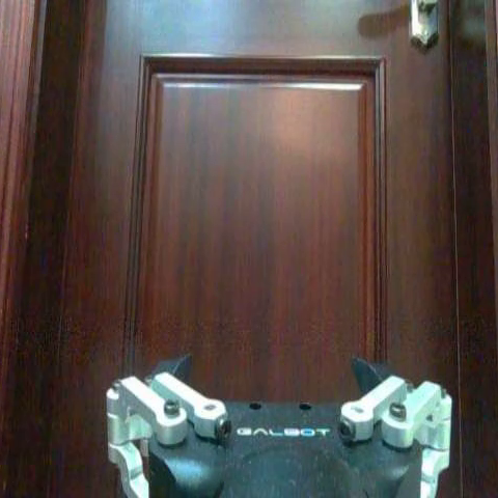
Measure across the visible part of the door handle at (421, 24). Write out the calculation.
Real size ≈ 4.6 cm
Edge pixels: (410, 24), (437, 24)
Apparent size = 437 − 410 = 27 px
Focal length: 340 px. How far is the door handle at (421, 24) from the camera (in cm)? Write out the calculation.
Depth = focal length × real size / apparent size = 340 × 4.6 / 27 = 57.9 cm
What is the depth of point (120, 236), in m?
0.59
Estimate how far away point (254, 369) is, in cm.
56.1
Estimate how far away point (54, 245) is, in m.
0.56
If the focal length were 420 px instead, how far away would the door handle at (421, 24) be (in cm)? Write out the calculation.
Depth = focal length × real size / apparent size = 420 × 4.6 / 27 = 71.6 cm
